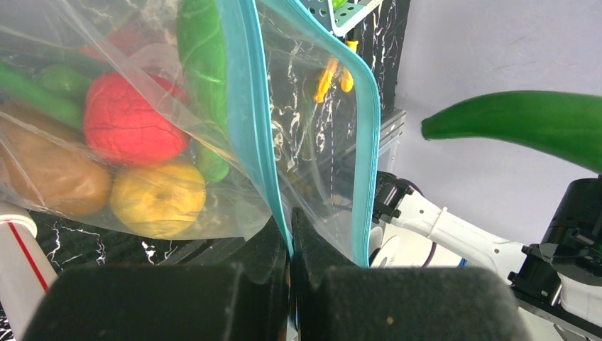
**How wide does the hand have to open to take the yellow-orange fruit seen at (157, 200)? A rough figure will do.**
69 millimetres

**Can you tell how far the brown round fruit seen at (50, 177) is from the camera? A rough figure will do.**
209 millimetres

